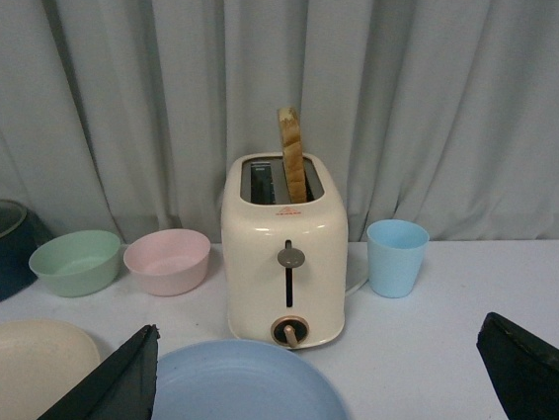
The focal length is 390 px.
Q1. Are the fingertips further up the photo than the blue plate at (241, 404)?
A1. yes

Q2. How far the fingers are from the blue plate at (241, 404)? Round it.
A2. 31 centimeters

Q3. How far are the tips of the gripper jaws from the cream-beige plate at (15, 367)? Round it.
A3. 44 centimeters

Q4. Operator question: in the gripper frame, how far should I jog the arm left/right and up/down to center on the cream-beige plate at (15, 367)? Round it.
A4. left: 28 centimeters; down: 26 centimeters

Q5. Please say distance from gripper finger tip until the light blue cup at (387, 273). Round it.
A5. 41 centimeters

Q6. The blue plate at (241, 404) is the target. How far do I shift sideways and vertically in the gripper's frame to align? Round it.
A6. left: 4 centimeters; down: 26 centimeters

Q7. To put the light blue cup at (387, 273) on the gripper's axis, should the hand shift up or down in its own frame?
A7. down

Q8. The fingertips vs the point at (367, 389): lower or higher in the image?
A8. higher

